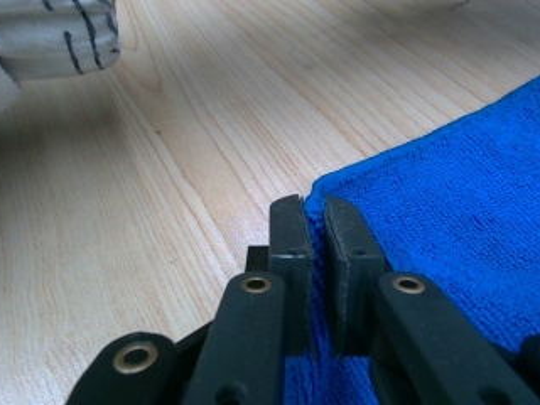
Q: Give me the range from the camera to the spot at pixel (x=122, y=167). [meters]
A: Approximately 0.159 m
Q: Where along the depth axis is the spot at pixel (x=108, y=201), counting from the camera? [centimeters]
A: Approximately 15.0 cm
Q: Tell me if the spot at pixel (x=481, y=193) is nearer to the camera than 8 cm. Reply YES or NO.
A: NO
